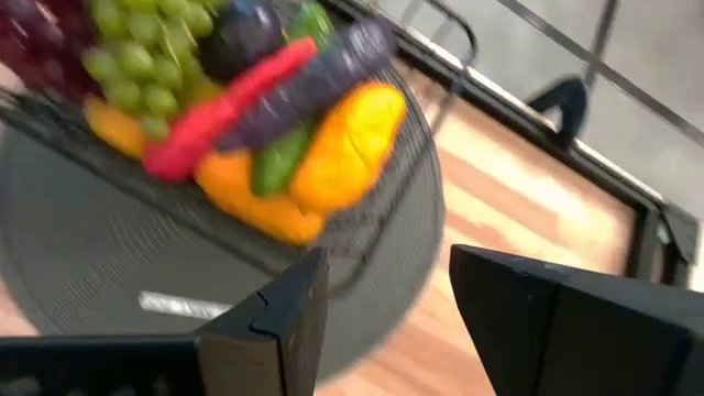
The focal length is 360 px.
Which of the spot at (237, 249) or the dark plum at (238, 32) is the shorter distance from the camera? The dark plum at (238, 32).
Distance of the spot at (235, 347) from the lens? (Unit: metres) 0.046 metres.
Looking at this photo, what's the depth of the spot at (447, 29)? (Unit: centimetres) 41.4 centimetres.
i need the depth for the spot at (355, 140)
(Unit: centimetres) 24.6 centimetres.
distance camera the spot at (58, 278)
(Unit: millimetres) 262 millimetres.
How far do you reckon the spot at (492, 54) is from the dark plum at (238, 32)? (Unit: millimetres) 1601 millimetres.
